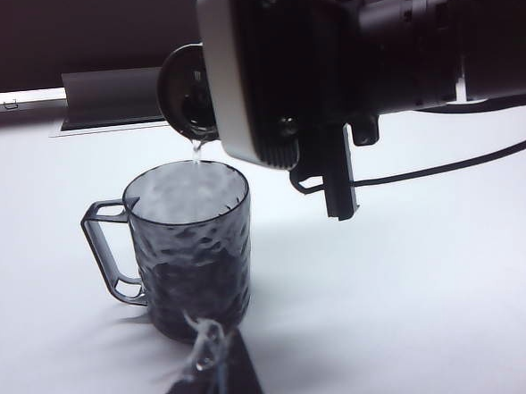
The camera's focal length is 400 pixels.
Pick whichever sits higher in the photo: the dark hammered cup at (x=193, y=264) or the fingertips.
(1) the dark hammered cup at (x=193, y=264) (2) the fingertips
1

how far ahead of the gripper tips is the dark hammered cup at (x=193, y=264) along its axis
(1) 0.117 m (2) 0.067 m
1

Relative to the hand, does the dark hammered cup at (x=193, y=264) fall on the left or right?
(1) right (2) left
2

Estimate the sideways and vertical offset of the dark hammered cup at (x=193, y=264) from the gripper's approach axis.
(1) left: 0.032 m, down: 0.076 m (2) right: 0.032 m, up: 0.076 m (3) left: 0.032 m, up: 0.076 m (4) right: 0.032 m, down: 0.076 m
1

